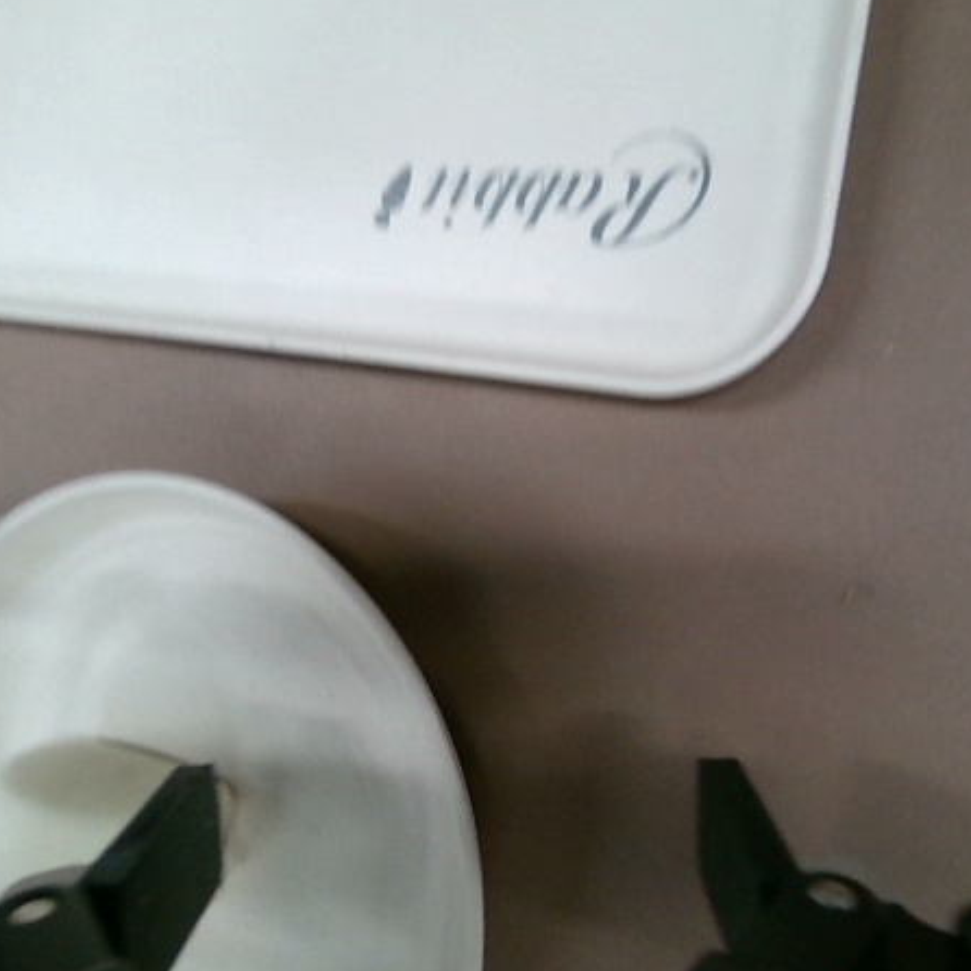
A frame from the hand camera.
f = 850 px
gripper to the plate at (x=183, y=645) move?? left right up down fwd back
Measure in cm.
Left by 7.5 cm, up by 0.8 cm and forward by 5.8 cm
